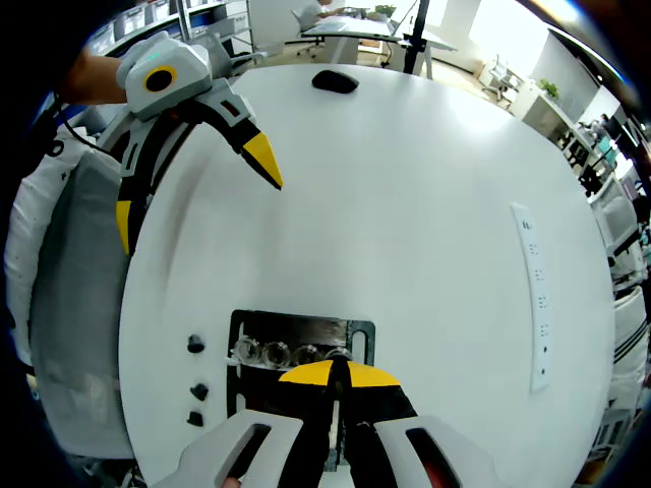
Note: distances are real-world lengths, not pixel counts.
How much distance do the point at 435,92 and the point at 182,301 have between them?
66.0 centimetres

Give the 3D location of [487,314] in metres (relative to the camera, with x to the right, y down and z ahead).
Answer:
(0.178, 0.064, 0.202)

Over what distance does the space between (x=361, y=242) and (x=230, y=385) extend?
0.651 feet

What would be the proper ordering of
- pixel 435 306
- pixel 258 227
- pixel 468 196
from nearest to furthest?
pixel 435 306 → pixel 258 227 → pixel 468 196

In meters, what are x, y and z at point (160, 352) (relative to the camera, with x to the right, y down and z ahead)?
(-0.201, 0.105, 0.169)

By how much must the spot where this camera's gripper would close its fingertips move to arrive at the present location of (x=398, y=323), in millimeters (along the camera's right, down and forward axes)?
(57, 0, 72)

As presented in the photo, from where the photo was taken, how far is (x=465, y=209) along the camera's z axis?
249mm

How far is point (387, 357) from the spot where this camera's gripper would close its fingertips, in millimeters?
81

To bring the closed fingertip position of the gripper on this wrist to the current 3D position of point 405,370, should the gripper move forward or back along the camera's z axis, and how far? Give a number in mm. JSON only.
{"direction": "forward", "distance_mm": 56}

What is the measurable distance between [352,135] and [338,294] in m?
0.233

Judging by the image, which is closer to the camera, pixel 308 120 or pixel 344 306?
pixel 344 306

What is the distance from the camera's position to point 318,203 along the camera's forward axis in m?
0.238

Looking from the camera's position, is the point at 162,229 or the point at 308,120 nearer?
the point at 162,229

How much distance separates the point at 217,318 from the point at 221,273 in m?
0.047

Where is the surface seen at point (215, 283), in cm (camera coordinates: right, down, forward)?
(-12.7, 2.4, 20.2)

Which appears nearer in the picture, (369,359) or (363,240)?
(369,359)

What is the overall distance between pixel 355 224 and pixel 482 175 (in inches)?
9.80

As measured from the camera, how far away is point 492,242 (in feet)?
0.771

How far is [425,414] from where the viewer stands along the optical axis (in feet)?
0.541

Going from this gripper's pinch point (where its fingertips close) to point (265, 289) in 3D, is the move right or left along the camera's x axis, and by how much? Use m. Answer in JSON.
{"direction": "left", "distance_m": 0.072}

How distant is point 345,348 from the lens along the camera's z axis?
0.149m

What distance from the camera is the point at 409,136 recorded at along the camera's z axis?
0.958 ft

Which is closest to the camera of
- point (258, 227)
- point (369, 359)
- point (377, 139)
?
point (369, 359)

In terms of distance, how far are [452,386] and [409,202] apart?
0.218 metres

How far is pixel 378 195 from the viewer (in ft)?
0.806

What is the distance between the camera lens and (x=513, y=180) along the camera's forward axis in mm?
286

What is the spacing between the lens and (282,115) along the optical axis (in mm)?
299
